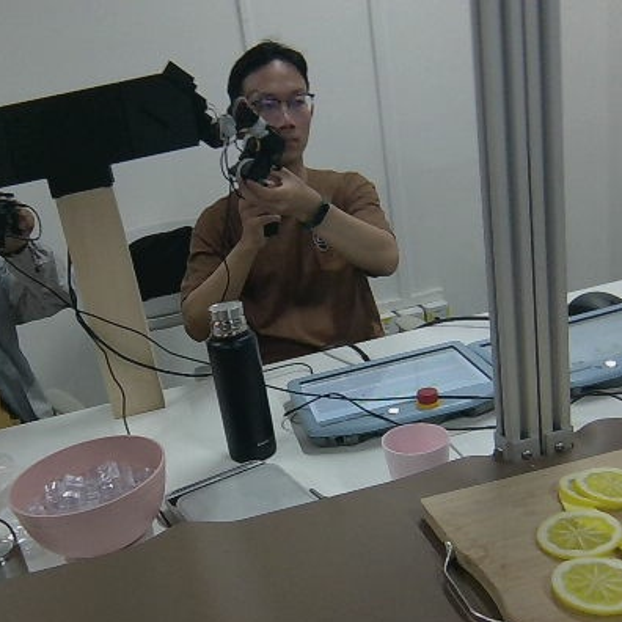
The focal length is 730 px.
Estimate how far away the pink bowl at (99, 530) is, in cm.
82.7
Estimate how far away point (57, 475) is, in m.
0.949
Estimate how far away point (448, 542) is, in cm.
59.1
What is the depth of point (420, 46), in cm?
244.5
